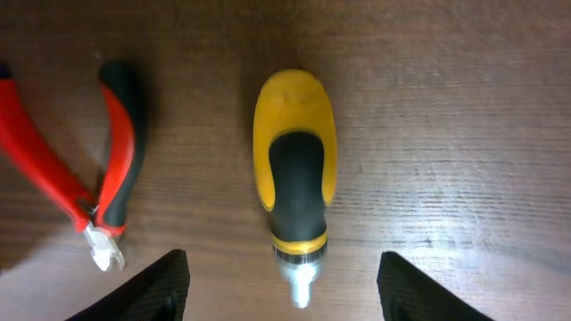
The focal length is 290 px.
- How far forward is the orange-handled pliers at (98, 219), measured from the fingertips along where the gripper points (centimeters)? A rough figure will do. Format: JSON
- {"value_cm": 4}
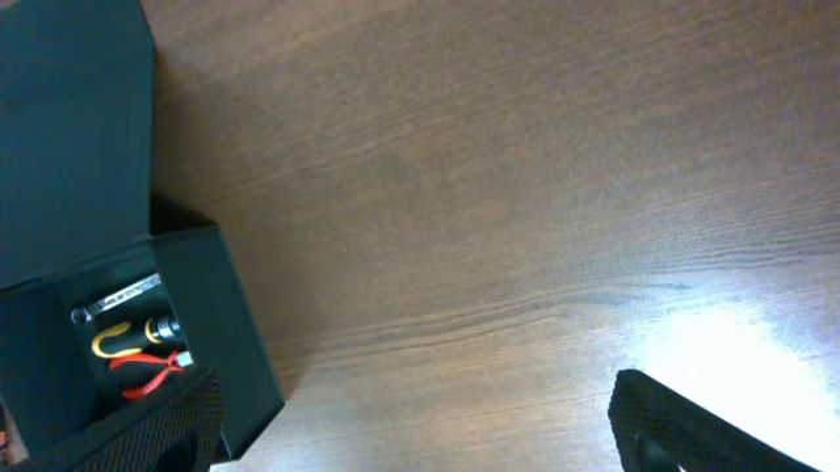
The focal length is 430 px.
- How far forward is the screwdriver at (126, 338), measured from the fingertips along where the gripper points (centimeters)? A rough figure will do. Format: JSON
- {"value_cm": 24}
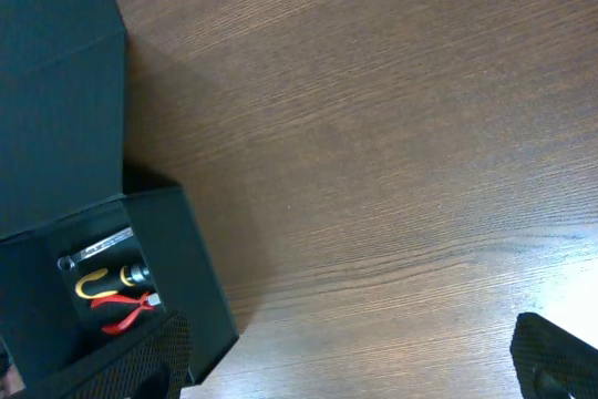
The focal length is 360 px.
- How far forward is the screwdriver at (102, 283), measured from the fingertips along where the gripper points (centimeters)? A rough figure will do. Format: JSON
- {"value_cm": 24}
